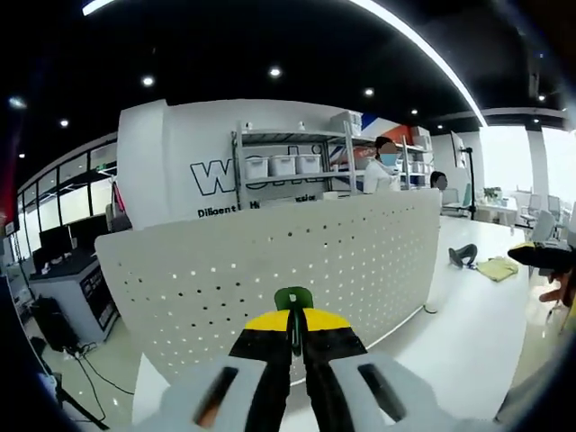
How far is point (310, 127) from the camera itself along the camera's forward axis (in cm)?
284.4

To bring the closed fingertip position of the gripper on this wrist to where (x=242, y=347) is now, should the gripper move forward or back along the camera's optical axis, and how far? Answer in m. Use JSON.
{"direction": "back", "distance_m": 0.062}

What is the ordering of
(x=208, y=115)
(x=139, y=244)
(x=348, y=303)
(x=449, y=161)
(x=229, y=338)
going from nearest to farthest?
(x=139, y=244) → (x=229, y=338) → (x=348, y=303) → (x=208, y=115) → (x=449, y=161)

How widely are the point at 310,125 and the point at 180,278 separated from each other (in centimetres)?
314.6

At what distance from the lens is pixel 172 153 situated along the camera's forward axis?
2087 mm

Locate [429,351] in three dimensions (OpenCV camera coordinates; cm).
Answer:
(33.1, 31.7, 28.6)

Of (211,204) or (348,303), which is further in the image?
(211,204)

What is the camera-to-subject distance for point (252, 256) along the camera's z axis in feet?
0.744

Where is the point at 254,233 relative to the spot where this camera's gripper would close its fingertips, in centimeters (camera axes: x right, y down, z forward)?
(-4.4, -3.5, 10.0)

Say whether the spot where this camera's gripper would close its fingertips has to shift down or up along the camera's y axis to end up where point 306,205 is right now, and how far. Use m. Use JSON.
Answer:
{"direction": "up", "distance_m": 0.070}

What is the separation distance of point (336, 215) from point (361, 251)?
0.272 ft

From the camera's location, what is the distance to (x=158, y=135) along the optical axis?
1762 millimetres

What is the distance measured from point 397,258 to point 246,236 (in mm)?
304

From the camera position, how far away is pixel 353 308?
313 millimetres

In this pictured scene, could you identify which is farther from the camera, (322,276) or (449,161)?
(449,161)

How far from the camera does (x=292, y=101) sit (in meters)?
2.676

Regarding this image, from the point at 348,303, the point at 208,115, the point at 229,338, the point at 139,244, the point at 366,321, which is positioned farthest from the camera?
the point at 208,115

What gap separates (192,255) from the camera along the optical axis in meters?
0.198

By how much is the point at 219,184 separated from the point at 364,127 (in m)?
2.916

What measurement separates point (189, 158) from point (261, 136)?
103.4cm

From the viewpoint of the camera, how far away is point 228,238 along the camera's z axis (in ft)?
0.697

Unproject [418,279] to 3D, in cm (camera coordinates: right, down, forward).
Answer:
(32.9, 15.5, 40.5)

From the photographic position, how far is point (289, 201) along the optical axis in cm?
230.3

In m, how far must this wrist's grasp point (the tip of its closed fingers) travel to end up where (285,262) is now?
0.121

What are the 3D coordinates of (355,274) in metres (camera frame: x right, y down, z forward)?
(0.104, 0.091, 0.299)

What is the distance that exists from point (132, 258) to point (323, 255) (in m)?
0.258

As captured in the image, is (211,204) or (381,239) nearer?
(381,239)
